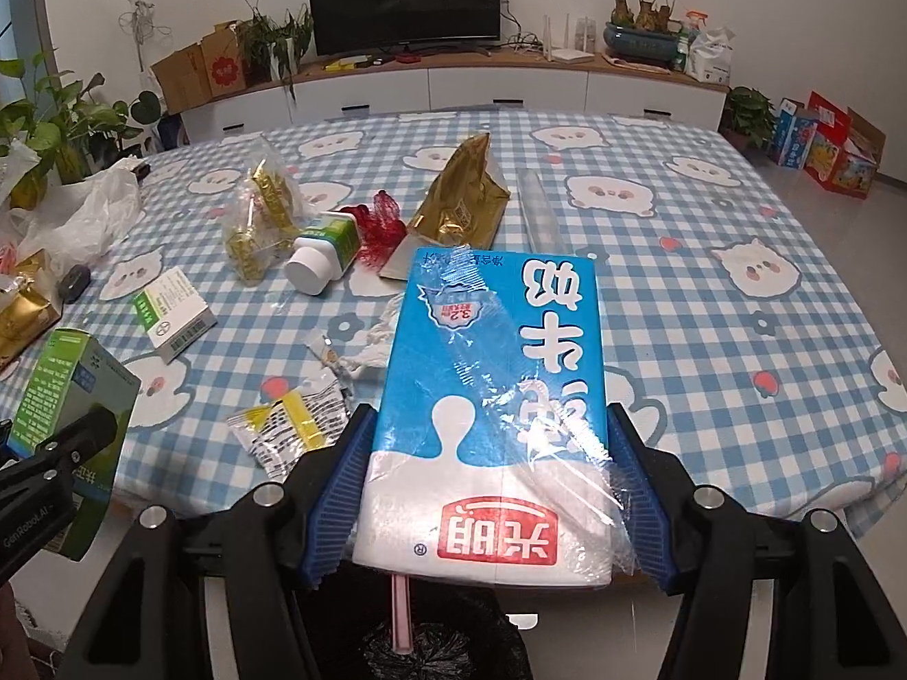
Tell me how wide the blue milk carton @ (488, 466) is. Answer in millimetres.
61
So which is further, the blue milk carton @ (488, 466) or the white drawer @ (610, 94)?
white drawer
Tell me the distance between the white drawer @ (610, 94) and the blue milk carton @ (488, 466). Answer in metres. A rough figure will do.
1.58
